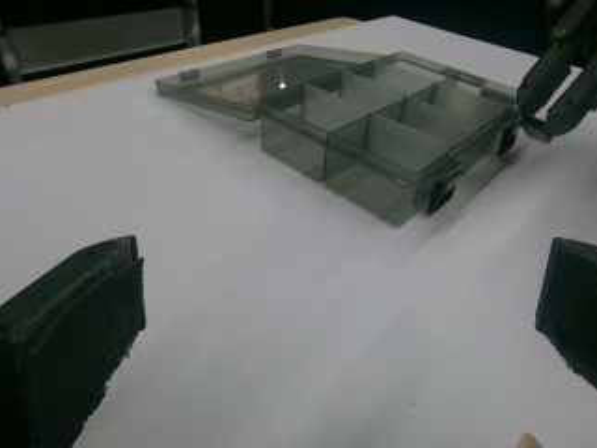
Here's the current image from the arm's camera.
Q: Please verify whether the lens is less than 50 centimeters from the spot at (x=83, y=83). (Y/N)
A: Y
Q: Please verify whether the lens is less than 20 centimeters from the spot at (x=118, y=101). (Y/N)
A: N
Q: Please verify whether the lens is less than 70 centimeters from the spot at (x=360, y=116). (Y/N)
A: Y
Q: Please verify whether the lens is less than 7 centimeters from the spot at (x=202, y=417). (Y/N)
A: N
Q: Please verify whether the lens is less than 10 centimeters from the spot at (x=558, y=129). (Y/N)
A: N
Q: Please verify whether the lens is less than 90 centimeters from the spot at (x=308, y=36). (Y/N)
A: Y
